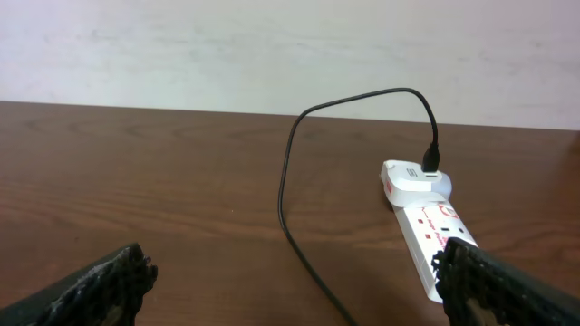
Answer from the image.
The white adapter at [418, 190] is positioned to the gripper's right.
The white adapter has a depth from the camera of 12.7 in.
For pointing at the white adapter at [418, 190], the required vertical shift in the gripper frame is down.
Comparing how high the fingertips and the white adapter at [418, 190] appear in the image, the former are lower.
